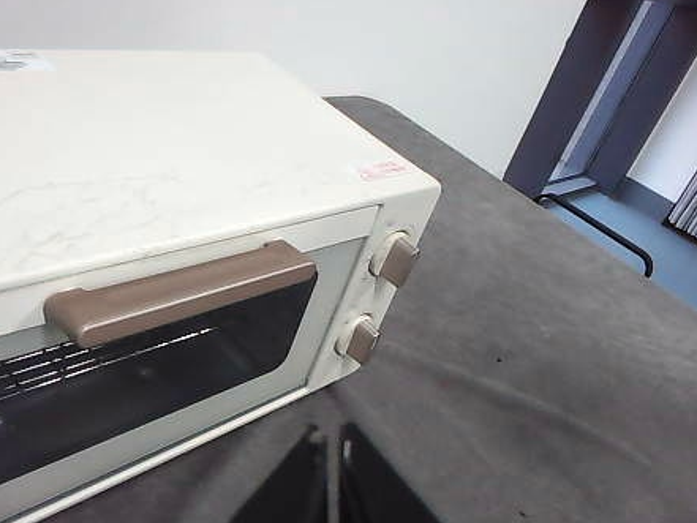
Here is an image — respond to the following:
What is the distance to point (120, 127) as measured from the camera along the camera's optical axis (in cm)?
40.2

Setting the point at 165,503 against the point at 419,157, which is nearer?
the point at 165,503

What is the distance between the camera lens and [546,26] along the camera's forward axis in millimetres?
1575

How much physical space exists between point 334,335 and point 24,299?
0.854 ft

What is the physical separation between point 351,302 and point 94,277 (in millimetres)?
225

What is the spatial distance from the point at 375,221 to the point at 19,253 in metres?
0.221

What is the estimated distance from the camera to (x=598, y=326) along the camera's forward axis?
2.726 ft

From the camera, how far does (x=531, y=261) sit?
916 mm

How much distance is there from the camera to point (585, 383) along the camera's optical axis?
72.7cm

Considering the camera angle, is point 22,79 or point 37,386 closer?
point 37,386

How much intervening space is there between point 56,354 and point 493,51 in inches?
52.22

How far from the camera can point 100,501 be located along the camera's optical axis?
446 millimetres

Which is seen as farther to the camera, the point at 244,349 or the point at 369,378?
the point at 369,378

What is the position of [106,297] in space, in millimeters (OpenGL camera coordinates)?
(-102, -15, -302)

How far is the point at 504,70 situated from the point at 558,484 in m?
1.155

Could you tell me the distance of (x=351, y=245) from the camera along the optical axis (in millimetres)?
450

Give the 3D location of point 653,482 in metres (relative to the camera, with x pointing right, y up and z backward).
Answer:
(0.267, -0.194, -0.634)

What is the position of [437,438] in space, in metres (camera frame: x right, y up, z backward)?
(0.073, -0.146, -0.590)

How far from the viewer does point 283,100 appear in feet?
1.674

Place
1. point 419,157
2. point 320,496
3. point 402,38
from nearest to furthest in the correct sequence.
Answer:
1. point 320,496
2. point 419,157
3. point 402,38

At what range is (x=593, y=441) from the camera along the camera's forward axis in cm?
65.5

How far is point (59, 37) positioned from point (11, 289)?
60.4 cm

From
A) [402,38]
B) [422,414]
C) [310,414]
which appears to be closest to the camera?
[310,414]
